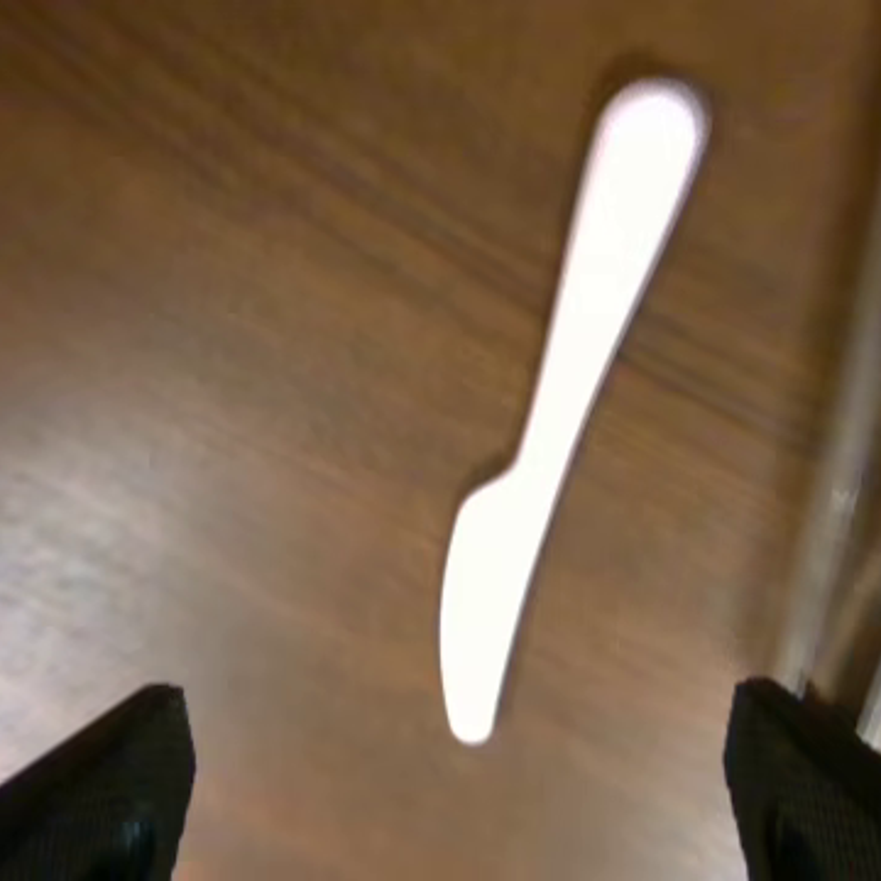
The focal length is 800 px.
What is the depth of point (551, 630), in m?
0.215
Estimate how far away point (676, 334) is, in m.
0.189
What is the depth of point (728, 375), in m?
0.189
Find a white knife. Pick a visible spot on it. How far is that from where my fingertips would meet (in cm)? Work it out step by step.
Where the fingertips would meet: pixel (456, 724), depth ~ 9.5 cm
White knife: pixel (649, 135), depth ~ 17.6 cm
Forward = object depth - fingertip depth = 17.6 - 9.5 = 8.1 cm
Right of the fingertips ~ 4.2 cm
Down from the fingertips ~ -10.2 cm
Total distance = sqrt(forward**2 + right**2 + down**2) = sqrt(8.1**2 + 4.2**2 + (-10.2)**2) = 13.7 cm
